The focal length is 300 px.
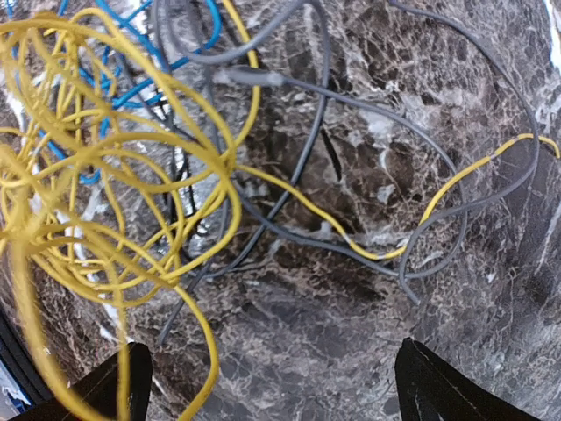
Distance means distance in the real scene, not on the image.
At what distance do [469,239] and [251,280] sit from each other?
83 mm

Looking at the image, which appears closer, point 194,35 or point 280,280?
point 194,35

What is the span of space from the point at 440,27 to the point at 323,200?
72 mm

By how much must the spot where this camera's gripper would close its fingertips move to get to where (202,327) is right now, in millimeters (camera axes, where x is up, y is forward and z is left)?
(3, 25, 30)

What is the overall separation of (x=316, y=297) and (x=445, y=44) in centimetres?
10.0

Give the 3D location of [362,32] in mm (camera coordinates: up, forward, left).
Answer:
(56, 80, -28)

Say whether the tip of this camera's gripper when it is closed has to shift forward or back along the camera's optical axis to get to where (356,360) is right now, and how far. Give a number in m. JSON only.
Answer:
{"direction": "forward", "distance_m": 0.021}

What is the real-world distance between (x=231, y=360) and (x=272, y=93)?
0.361 ft

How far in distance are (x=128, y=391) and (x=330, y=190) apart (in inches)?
3.69

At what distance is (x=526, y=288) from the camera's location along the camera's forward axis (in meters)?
0.10

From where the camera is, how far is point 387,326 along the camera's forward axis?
0.11m

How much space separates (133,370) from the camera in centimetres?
8.1

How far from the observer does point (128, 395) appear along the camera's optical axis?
78 millimetres

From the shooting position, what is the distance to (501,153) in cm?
8.3

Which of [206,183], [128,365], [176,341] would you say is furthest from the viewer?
[176,341]

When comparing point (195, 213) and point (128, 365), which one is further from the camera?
point (195, 213)

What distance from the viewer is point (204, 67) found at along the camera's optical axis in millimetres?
89

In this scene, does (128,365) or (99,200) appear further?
(99,200)

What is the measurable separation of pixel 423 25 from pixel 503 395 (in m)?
0.19

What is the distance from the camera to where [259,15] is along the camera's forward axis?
0.270 ft

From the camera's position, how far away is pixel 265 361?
0.12m

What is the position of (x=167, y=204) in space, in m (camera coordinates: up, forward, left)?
(0.002, 0.105, 0.038)

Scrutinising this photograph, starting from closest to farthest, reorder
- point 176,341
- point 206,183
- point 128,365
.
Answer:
point 128,365 < point 206,183 < point 176,341

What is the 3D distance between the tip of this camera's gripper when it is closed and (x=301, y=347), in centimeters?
2.5

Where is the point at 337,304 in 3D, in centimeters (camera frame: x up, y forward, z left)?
(-3.5, 10.7, -2.5)

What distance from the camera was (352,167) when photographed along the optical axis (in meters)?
0.09

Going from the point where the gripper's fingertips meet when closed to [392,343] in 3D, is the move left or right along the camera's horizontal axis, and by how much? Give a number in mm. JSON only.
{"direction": "right", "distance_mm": 49}
